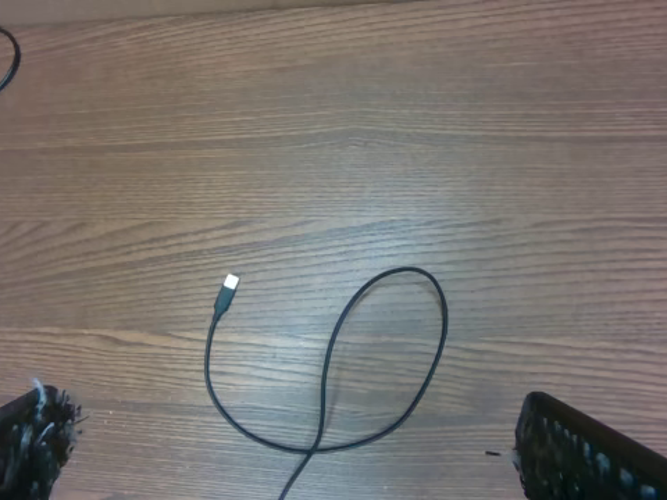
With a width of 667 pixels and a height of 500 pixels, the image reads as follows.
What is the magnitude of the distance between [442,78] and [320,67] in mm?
134

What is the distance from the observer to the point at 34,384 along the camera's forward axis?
46.0 centimetres

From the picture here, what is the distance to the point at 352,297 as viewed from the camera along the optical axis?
1.508ft

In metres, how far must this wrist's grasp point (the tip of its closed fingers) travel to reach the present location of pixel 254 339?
0.376

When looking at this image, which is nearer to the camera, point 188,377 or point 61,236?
point 188,377

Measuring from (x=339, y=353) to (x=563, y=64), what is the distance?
1.261 ft

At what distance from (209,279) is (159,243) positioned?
70 mm

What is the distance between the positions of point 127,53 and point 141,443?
1.454ft

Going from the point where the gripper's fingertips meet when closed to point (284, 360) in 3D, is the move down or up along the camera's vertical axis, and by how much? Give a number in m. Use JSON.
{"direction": "down", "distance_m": 0.077}

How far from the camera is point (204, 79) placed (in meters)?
0.509

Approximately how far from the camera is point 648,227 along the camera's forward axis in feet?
1.511

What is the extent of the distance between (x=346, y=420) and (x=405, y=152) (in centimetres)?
28.0

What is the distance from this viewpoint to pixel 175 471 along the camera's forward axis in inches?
17.33

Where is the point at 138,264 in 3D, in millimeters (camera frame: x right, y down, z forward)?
(-213, 16, 477)

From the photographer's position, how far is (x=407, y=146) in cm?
48.5

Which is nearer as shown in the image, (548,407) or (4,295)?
(548,407)

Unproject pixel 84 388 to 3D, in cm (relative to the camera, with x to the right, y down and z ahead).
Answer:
(-26.4, 14.7, 45.7)

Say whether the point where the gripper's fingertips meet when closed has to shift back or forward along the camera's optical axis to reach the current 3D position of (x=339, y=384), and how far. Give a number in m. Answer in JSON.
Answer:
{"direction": "forward", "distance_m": 0.353}

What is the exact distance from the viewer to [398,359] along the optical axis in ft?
1.475

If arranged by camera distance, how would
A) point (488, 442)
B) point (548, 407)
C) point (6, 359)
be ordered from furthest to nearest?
point (6, 359)
point (488, 442)
point (548, 407)

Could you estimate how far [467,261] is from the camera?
462 millimetres

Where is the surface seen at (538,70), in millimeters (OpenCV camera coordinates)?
(217, -191, 493)

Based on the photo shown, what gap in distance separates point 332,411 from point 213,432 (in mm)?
122

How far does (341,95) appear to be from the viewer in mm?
498

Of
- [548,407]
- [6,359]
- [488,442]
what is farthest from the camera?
[6,359]

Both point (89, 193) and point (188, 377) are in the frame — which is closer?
point (188, 377)

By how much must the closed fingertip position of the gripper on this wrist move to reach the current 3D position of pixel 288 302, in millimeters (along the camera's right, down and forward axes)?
(-40, 19, 369)
